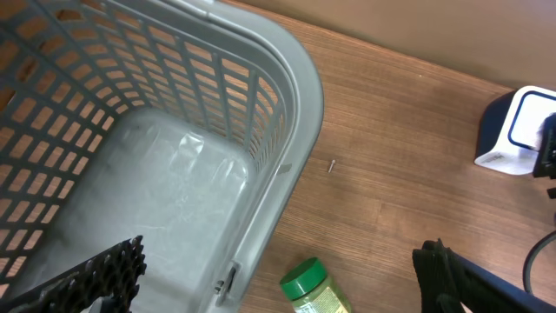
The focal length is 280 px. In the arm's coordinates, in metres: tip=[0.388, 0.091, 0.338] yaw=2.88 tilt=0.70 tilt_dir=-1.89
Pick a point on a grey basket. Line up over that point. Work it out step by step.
Grey basket: at (105, 59)
Spot straight below the gripper: (270, 244)
Gap right in the picture ≈ -0.193 m
Gap up in the picture ≈ 0.198 m
Picture right, in the arm's axes = (cos(yaw), sin(yaw)) = (cos(2.88), sin(2.88)) = (-0.966, 0.259)
Picture up, in the arm's axes = (-sin(yaw), cos(yaw)) = (-0.259, -0.966)
Move = gap right * picture right + gap up * picture up = -0.193 * (-0.966, 0.259) + 0.198 * (-0.259, -0.966) = (0.135, -0.241) m
Target = tip + move = (0.388, 0.091) + (0.135, -0.241) = (0.523, -0.150) m
Length of the move = sqrt(0.135^2 + (-0.241)^2) = 0.276 m
Lined up before the move (within 0.02 m)? 0.276 >= 0.02, so no
